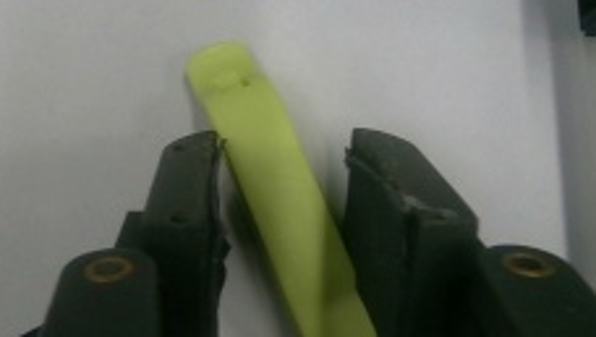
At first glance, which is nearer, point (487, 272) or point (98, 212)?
point (487, 272)

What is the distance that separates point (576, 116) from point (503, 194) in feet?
0.073

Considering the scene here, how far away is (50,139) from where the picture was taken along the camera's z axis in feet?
0.358

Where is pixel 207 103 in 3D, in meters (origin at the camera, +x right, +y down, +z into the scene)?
(-0.017, -0.012, 0.104)

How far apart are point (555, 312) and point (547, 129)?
6.2 centimetres

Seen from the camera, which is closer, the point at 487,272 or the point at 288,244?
the point at 487,272

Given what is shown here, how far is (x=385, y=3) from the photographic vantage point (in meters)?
0.121

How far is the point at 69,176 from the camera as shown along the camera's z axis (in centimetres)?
10.8

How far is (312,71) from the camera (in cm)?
11.6

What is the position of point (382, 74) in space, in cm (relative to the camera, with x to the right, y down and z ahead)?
(1.7, -1.9, 11.7)

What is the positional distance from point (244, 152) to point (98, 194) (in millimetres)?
31

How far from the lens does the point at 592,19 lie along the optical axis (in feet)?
0.376

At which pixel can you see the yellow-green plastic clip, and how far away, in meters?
(283,228), 0.098 meters

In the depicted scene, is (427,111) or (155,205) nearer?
(155,205)

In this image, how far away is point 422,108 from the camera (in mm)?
116

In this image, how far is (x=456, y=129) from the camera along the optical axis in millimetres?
116

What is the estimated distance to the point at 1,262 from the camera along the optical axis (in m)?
0.103

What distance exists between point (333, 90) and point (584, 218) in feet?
0.176
